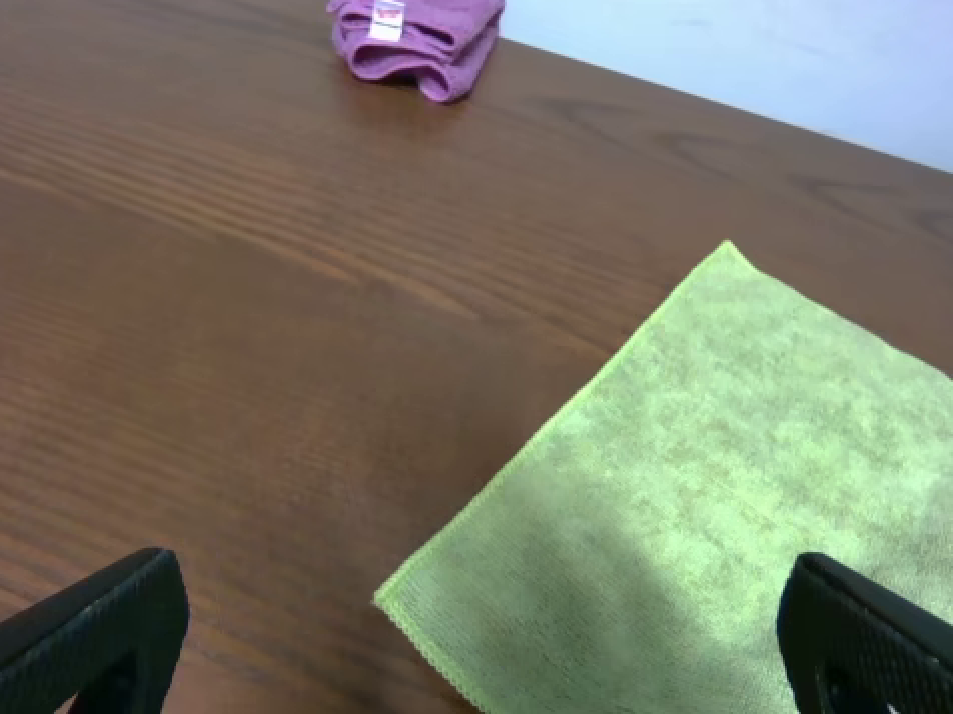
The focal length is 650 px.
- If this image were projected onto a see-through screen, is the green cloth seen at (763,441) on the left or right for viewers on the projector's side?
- right
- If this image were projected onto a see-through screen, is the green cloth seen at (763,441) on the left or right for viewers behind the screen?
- left
